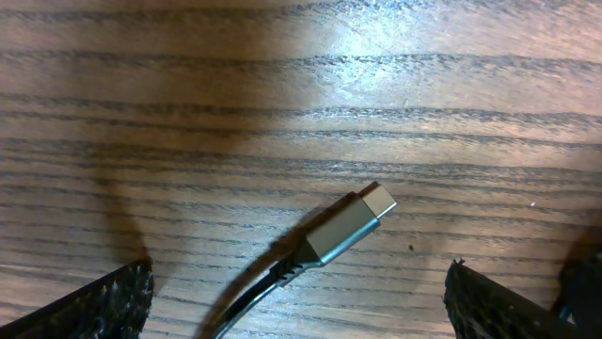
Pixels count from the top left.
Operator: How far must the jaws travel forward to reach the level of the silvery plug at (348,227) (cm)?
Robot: 0.7 centimetres
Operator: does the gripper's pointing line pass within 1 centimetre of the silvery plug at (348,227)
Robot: No
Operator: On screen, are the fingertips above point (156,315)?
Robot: Yes
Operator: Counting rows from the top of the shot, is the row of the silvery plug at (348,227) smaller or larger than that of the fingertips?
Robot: Smaller
